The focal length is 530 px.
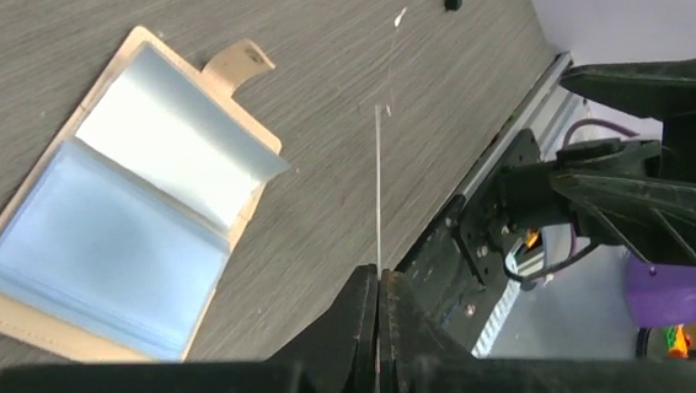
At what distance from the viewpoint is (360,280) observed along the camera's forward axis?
0.128m

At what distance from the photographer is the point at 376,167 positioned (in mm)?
403

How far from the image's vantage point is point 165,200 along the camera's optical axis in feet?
0.900

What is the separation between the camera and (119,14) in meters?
0.280

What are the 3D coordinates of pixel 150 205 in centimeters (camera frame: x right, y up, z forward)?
(-9.7, -0.5, 26.8)

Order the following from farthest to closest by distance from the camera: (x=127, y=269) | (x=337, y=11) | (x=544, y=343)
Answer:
(x=544, y=343), (x=337, y=11), (x=127, y=269)

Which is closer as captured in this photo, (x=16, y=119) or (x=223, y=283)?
(x=16, y=119)

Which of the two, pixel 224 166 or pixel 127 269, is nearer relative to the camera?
pixel 127 269

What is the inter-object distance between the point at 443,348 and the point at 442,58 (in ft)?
1.441

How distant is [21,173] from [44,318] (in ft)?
0.208

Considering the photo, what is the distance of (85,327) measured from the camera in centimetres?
24.0

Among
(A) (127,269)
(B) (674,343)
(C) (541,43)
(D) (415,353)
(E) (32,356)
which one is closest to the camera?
(D) (415,353)

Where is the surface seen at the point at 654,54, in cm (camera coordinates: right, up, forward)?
(38.7, 18.0, 64.6)

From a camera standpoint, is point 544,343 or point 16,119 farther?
point 544,343

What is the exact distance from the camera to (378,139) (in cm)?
40.4

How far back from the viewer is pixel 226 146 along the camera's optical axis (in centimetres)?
29.0

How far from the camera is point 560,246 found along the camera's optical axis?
615mm

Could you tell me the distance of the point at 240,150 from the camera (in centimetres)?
29.0

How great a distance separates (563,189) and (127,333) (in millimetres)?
204

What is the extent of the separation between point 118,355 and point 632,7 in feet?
2.184

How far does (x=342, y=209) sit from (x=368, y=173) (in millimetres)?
40

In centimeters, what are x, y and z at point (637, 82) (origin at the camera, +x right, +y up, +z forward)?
(10.7, 4.2, 19.0)

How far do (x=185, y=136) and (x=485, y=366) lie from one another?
272 millimetres
